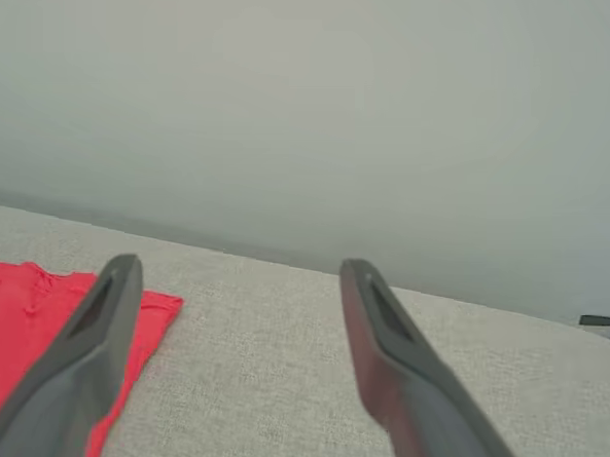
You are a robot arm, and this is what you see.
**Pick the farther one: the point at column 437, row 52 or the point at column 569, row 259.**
the point at column 569, row 259

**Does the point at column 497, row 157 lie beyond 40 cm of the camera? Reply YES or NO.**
YES

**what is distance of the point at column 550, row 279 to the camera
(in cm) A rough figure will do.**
61 cm

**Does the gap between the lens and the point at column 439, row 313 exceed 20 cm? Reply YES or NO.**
YES

